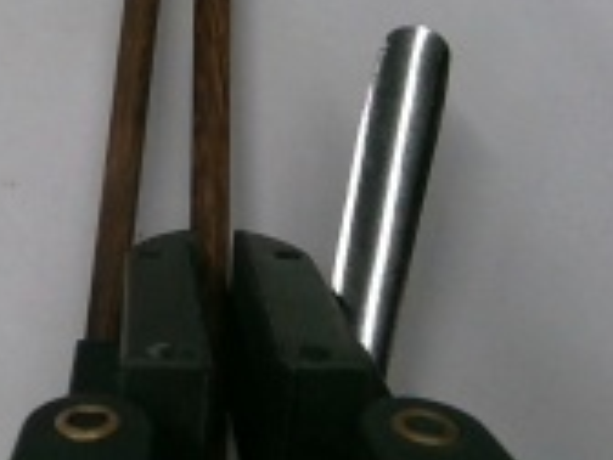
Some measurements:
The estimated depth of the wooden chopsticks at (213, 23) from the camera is 13.2 cm.
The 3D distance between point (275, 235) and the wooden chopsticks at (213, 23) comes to 4.6 cm.
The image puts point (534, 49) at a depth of 13.8 cm.
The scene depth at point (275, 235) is 10.5 cm.
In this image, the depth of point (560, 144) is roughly 13.1 cm.
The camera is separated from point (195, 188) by 11.3 cm.
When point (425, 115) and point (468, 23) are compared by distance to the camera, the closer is point (425, 115).
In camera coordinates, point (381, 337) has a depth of 10.4 cm.
